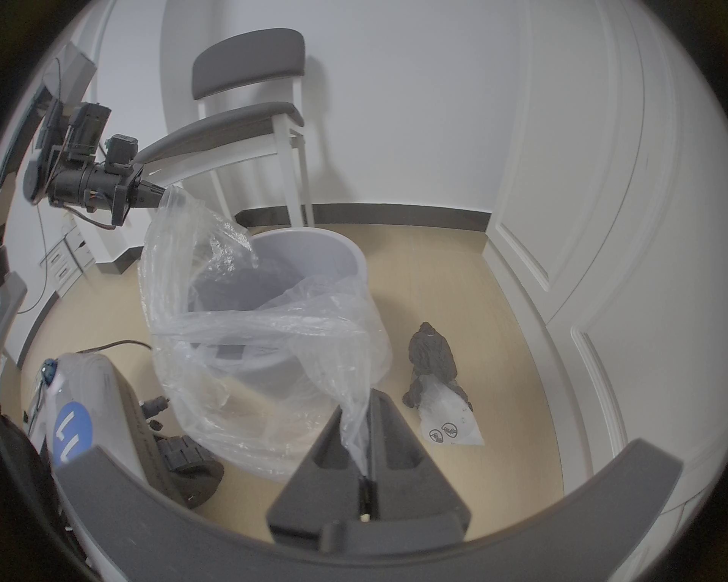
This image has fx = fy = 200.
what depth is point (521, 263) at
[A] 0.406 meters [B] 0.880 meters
A
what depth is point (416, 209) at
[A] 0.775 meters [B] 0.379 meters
A
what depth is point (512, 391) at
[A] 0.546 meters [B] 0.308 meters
B
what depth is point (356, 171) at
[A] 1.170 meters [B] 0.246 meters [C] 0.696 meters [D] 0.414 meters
C
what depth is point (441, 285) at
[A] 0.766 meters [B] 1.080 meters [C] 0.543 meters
C
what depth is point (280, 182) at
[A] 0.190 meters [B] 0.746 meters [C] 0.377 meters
B
